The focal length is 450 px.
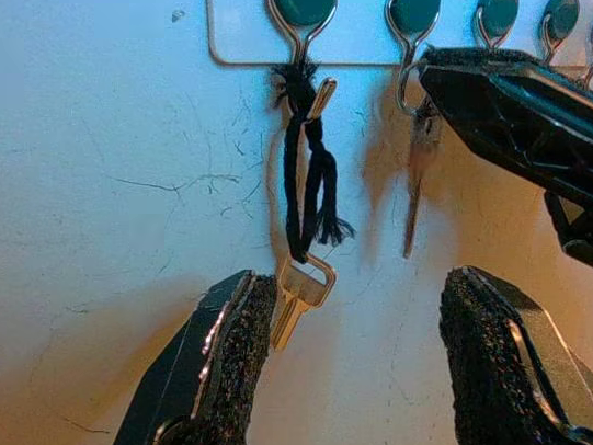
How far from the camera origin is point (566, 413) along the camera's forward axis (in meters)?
0.060

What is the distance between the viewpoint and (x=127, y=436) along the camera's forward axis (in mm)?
64

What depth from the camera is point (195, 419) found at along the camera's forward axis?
0.210ft

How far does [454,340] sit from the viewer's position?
89mm

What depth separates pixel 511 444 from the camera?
2.55 inches

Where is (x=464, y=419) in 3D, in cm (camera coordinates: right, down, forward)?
(3.0, 3.6, 8.0)

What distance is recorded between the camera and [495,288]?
3.31 inches

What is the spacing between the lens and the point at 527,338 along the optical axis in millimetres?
71

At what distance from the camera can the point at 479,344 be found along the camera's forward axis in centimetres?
7.6

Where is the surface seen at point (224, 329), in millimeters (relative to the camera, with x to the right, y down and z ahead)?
(-13, 19, 82)

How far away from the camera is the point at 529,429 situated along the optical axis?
0.061 metres
